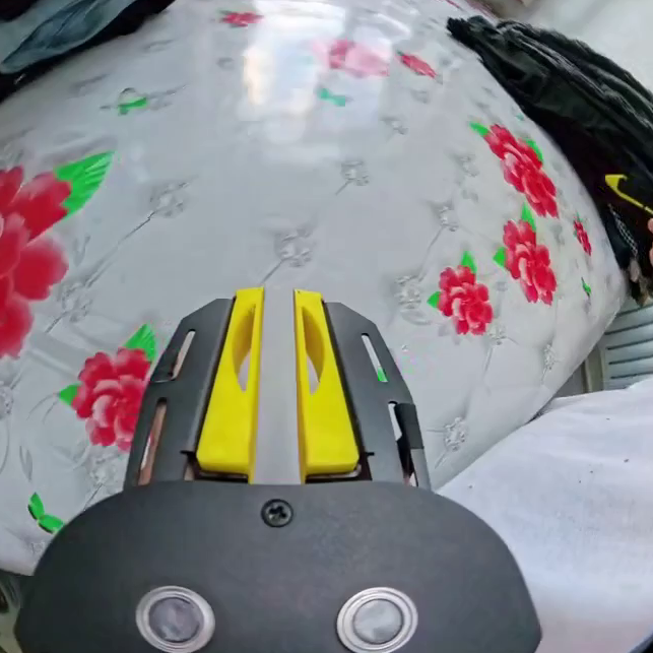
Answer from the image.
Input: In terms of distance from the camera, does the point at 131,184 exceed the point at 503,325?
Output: no
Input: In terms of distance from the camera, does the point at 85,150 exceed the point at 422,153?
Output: no
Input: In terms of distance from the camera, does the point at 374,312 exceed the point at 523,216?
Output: no
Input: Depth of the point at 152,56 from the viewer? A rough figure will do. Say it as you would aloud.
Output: two hundred eighteen millimetres
